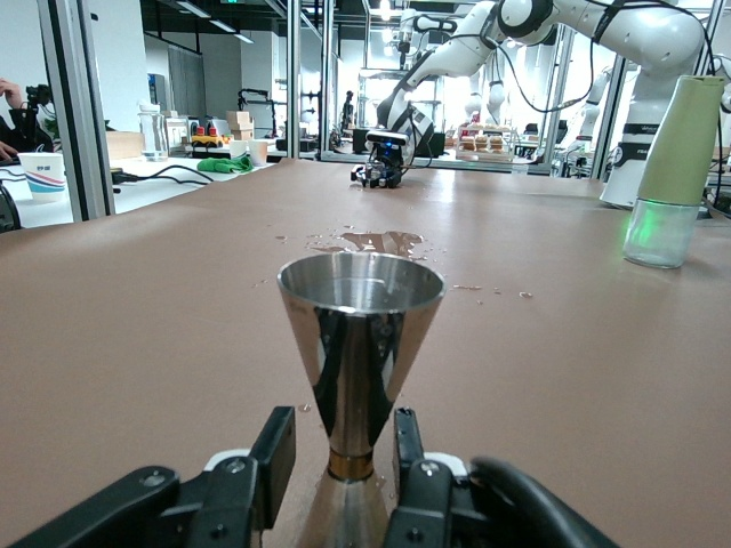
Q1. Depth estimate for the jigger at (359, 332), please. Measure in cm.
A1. approximately 11.0cm

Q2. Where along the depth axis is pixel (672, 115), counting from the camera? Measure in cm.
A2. approximately 54.2cm

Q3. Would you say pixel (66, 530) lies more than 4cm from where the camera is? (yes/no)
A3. yes

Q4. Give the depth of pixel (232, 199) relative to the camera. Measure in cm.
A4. approximately 89.3cm

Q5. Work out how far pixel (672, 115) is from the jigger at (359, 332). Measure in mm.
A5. approximately 613mm

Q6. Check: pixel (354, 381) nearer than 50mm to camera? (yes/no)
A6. no

